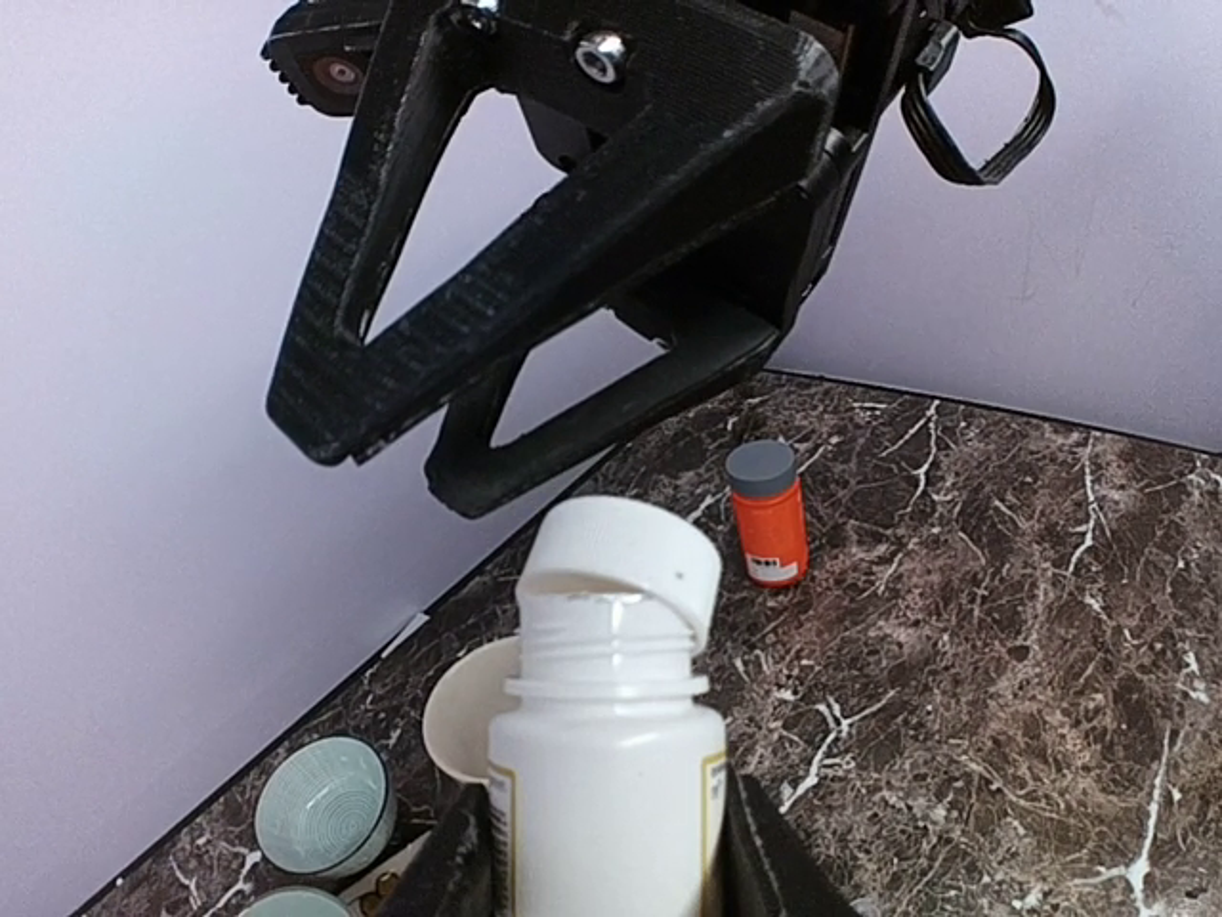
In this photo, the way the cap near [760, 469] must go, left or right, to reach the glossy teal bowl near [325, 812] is left.
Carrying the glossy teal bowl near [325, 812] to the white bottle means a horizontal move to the right in the frame.
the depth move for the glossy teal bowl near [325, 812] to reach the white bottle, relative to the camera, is closer
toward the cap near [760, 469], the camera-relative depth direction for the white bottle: farther
